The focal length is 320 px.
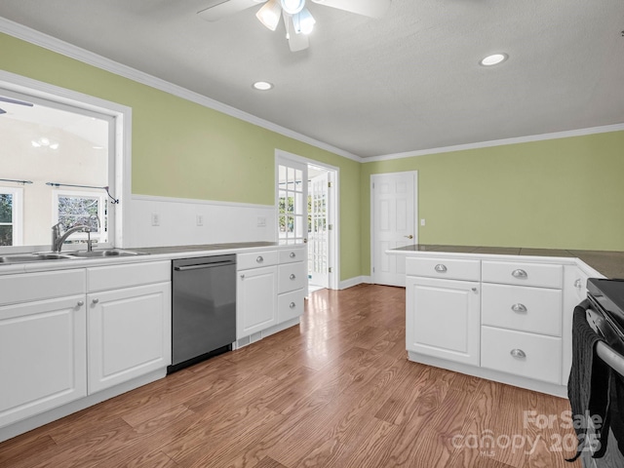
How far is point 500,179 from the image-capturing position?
464cm

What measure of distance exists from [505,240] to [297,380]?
12.8 ft

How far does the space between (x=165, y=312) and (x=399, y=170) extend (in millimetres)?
4492

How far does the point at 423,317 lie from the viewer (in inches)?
95.8

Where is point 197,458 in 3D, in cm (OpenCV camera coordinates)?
(-54, 105, 149)

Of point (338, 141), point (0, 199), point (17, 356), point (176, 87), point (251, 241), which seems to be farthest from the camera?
point (338, 141)

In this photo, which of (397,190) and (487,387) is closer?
(487,387)

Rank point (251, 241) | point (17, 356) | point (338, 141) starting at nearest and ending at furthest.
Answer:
point (17, 356) < point (251, 241) < point (338, 141)

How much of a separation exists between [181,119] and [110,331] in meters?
1.98

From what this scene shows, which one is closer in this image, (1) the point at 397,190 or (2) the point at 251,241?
(2) the point at 251,241

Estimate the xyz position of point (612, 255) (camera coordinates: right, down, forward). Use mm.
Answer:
(1847, 135, 1952)

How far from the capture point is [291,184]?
438cm

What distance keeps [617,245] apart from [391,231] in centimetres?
294

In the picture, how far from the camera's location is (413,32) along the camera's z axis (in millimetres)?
2078

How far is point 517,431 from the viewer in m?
1.69

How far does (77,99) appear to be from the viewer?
90.5 inches

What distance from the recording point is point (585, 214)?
4121 millimetres

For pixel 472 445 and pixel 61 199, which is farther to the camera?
pixel 61 199

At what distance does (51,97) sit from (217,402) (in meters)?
2.37

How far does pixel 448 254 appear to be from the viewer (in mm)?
2318

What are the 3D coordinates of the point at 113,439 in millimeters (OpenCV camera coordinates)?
(-1013, 1047, 1622)

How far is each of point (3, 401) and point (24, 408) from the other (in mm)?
104

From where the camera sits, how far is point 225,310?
262cm
